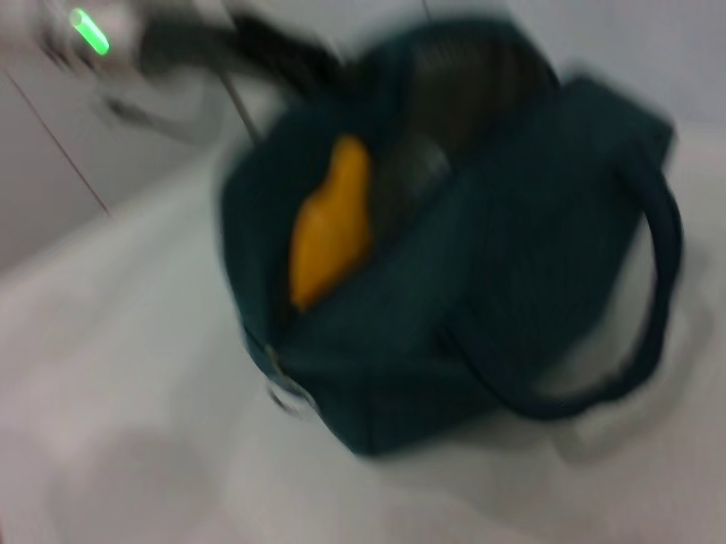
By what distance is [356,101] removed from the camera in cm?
39.2

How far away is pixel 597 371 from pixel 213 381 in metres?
0.281

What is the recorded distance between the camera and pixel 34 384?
1.979 feet

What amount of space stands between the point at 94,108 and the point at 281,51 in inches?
44.00

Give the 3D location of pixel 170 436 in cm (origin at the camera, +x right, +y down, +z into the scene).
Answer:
(-14.3, 11.7, 49.5)

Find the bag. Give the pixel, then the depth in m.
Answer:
[477,306], 0.304 m

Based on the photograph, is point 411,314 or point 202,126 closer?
point 411,314

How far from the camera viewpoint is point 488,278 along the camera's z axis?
30.3 centimetres

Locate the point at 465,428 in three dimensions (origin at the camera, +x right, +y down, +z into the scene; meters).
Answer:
(0.057, 0.092, 0.408)

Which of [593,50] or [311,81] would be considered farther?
[593,50]

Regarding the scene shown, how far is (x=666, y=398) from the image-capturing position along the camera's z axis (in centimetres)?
38.7

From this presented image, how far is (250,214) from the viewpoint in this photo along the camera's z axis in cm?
37.5

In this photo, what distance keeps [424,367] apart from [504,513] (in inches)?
4.21

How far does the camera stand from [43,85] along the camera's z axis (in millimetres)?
1327

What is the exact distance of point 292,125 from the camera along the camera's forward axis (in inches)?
15.61

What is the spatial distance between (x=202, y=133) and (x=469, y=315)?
4.276 feet

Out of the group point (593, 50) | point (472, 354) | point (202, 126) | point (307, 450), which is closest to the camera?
point (472, 354)

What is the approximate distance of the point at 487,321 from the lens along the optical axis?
0.310 meters
